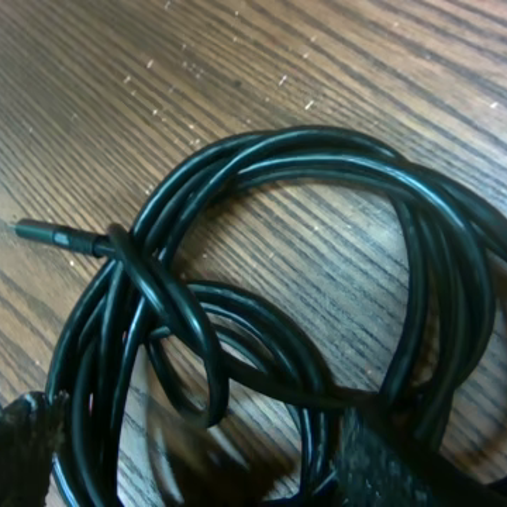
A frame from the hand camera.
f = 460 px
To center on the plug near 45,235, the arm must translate left.
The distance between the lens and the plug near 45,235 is 18.3 centimeters.
